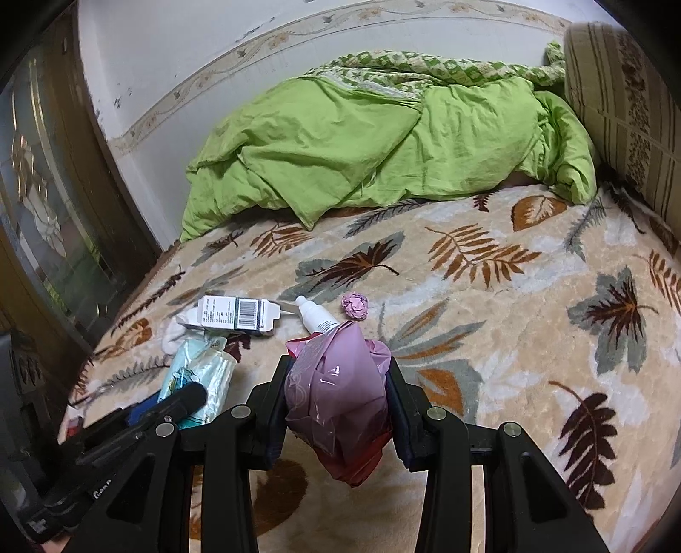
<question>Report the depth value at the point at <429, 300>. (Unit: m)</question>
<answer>0.268 m.</answer>
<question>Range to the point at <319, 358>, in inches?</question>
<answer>3.5 in.</answer>
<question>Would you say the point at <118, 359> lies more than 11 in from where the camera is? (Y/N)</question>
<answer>Y.</answer>
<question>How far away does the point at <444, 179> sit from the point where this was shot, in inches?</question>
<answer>17.0 in.</answer>
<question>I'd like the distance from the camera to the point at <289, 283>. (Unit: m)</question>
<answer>0.362 m.</answer>
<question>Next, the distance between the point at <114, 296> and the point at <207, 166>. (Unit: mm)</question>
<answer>644 mm.</answer>
